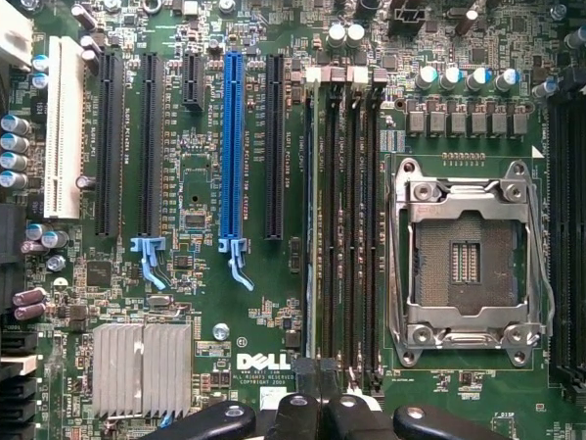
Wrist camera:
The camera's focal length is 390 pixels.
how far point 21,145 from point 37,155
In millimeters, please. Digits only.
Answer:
8
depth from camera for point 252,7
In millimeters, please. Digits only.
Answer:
197
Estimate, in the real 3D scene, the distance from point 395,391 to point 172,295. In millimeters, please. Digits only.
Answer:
121
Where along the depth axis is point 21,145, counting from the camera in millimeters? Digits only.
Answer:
190
